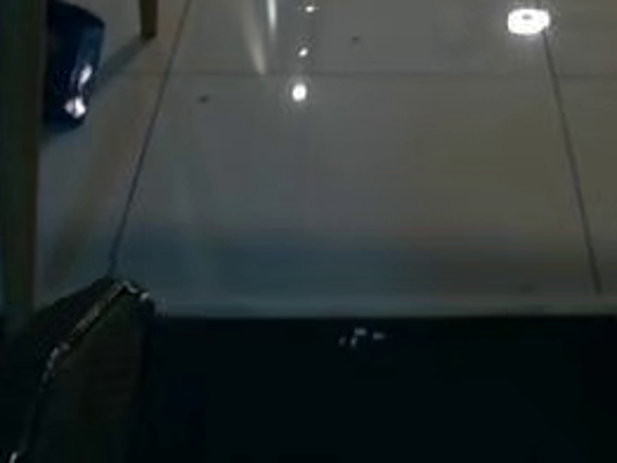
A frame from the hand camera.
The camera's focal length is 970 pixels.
1. For the log: distance between the spot at pixel (270, 183) and the spot at pixel (17, 166), in centimeters?
38.9
2. which of the spot at pixel (606, 336) and the spot at pixel (544, 15) does the camera see from farther away
spot at pixel (544, 15)
3. From the camera's point of view, is the spot at pixel (525, 388) more than 50 centimetres away? Write 1 for yes and 0 for no.
1
4. distance camera the spot at pixel (270, 183)
Measure in centimeters.
120.4
5. Report the depth value at the spot at pixel (332, 355). Measure in centimeters.
101.0
6. How far is the spot at pixel (268, 114) from me, looking through this camera, in centimeters?
129.5
7. How far back from the lens is the spot at pixel (17, 166), in centimeters?
87.7
8. Estimate, in the real 3D scene, the distance from the spot at pixel (544, 15) to the spot at pixel (525, 388). Measure in centimeters.
67.6
